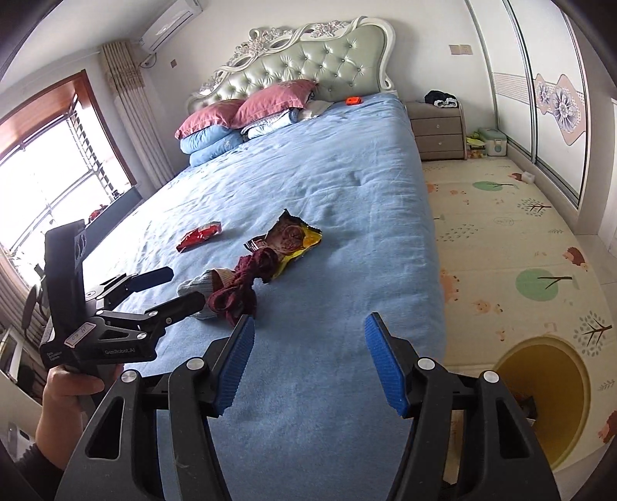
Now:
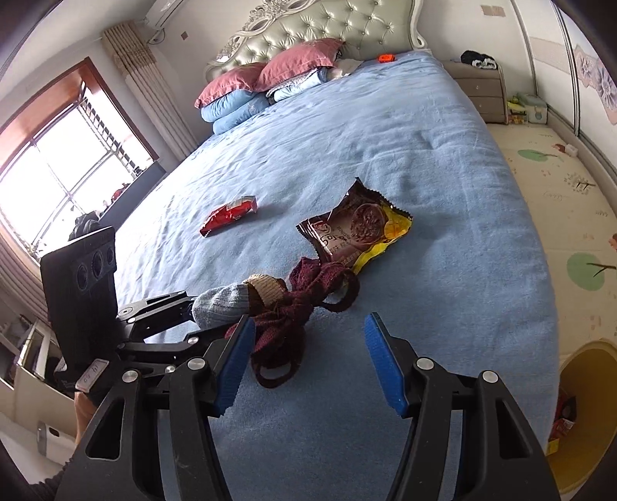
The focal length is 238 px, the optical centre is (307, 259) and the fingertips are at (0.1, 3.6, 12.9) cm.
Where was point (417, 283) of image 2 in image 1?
[320, 274]
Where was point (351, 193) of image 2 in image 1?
[281, 219]
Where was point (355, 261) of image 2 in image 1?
[281, 260]
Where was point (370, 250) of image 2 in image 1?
[292, 254]
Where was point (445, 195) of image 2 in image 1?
[355, 218]
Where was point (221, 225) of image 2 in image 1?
[193, 243]
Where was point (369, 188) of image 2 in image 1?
[293, 215]
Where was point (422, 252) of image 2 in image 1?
[329, 255]
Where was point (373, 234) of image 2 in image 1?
[295, 246]
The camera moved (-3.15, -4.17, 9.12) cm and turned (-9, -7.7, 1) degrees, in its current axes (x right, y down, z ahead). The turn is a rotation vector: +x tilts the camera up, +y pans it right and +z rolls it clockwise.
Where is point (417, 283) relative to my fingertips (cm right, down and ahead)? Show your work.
In image 1: (320, 274)
Lens distortion: too large to triangulate
Estimated depth ~ 15.6 cm
Right of the camera ~ 7.9 cm
Down from the camera ~ 1.8 cm
Offset = (right, down, depth) - fingertips = (7.9, 1.8, 15.6) - (0.1, 3.6, 12.9) = (7.8, -1.8, 2.7) cm
Between the fingers? no
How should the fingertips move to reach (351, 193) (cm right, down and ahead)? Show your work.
In image 1: (281, 219)
Lens distortion: too large to triangulate
Estimated depth ~ 20.0 cm
Right of the camera ~ 3.9 cm
Down from the camera ~ -5.8 cm
Offset = (right, down, depth) - fingertips = (3.9, -5.8, 20.0) - (0.1, 3.6, 12.9) = (3.8, -9.4, 7.1) cm
Between the fingers? no
